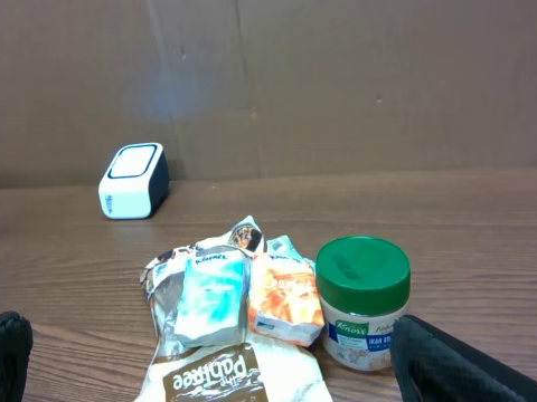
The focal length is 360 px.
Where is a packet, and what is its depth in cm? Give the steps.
Pixel: (284, 302)
Edge pixels: (250, 290), (317, 290)
Span in the image = 317 - 250 = 67 px
Actual span ≈ 5.1 cm
Distance from the camera = focal length · actual span / span in the image = 360 · 5.1 / 67 = 27.4 cm
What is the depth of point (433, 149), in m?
0.538
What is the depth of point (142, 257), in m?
0.478
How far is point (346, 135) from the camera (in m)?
0.569
